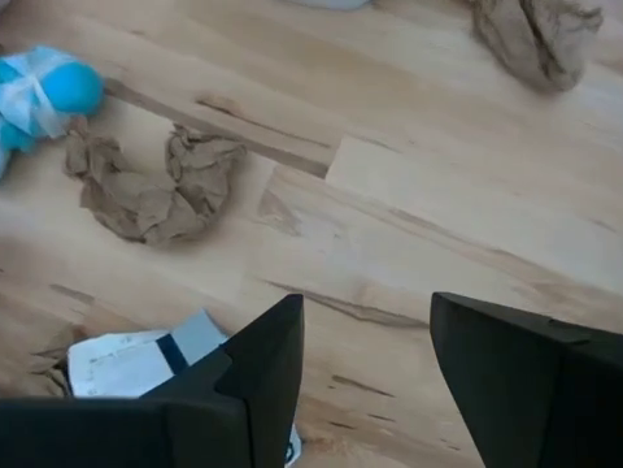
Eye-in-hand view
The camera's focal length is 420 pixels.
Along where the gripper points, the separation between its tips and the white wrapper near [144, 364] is 86 mm.
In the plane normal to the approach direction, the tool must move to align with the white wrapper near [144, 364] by 107 mm left and 84 mm down.
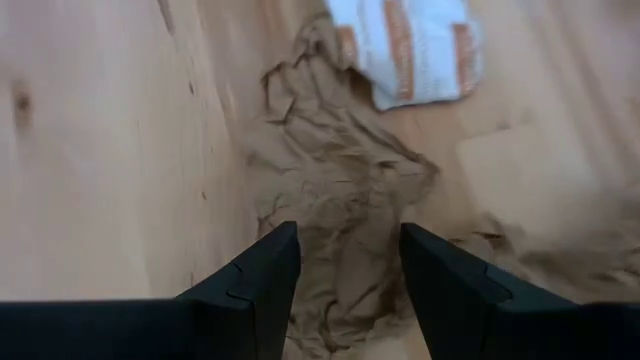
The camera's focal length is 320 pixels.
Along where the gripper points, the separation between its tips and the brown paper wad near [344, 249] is 14 mm.
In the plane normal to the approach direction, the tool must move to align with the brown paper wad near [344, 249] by 2 mm left and 13 mm down.
